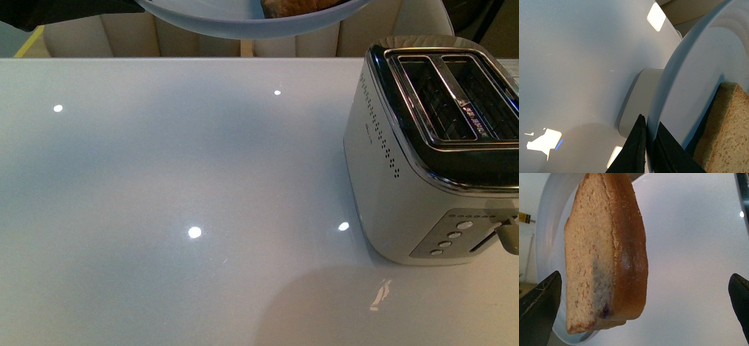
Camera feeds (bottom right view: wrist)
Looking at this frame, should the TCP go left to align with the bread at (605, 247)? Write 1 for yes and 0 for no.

1

